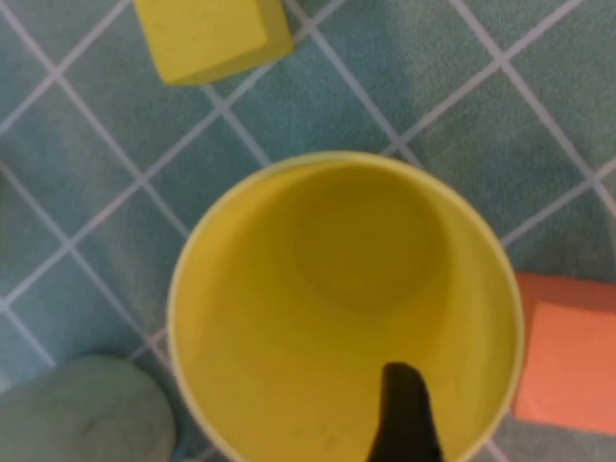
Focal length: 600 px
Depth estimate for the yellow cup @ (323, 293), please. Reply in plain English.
Roughly 21.4 cm.
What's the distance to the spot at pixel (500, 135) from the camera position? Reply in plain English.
The camera is 20.0 cm from the spot at pixel (500, 135).
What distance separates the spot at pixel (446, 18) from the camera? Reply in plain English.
That's 19.8 cm.
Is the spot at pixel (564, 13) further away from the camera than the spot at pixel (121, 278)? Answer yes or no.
No
